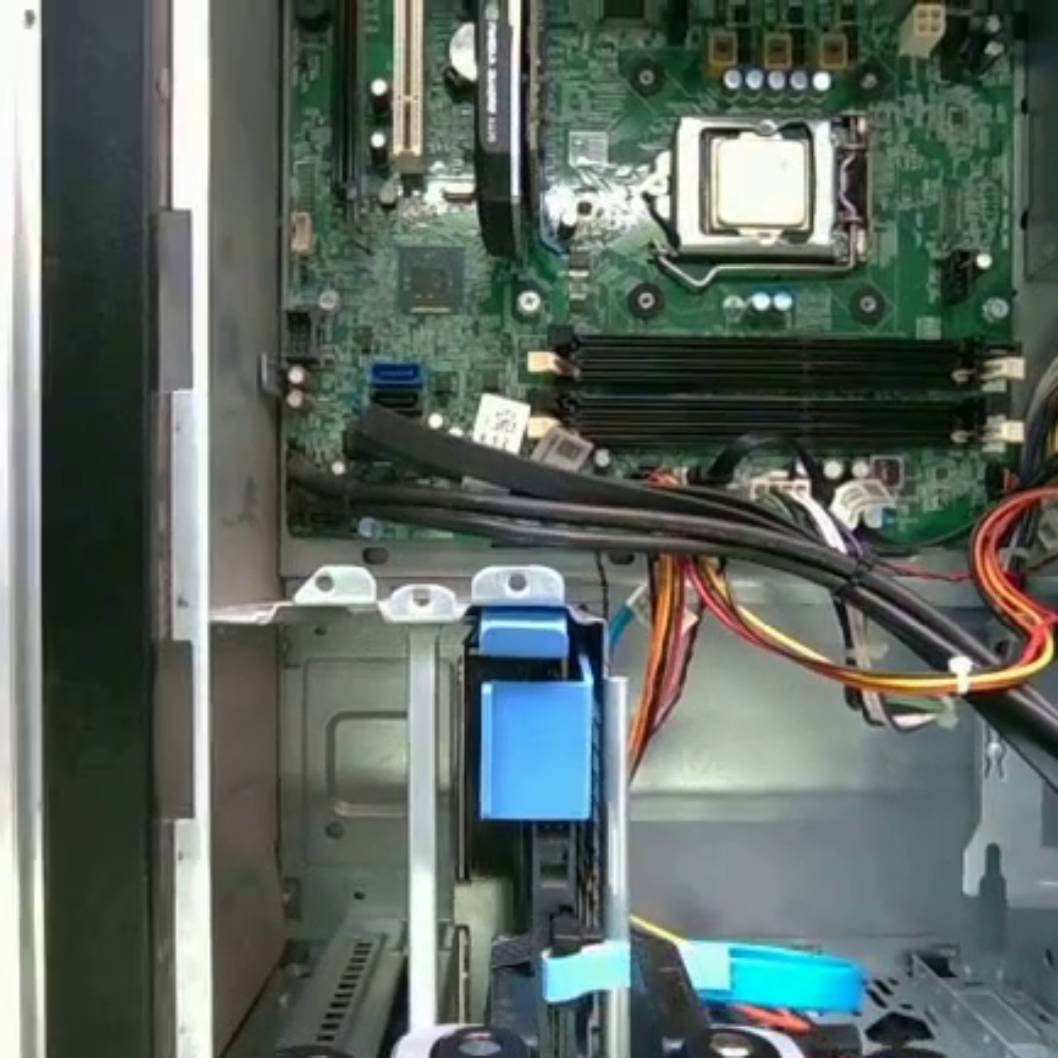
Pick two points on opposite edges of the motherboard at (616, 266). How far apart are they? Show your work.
Physical size: about 24.5 cm
Endpoints: (288, 263), (1013, 271)
Apparent size = sqrt((1013 - 288)^2 + (271 - 263)^2) = 725 px
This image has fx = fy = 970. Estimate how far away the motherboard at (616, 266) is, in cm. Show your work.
Depth = focal length * physical size / apparent size = 970 * 24.5 / 725 = 32.8 cm
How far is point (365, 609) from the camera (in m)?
0.19
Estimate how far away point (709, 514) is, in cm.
26.3
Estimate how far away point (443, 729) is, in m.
0.19
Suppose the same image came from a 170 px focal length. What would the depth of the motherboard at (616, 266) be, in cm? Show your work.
Depth = focal length * physical size / apparent size = 170 * 24.5 / 725 = 5.7 cm
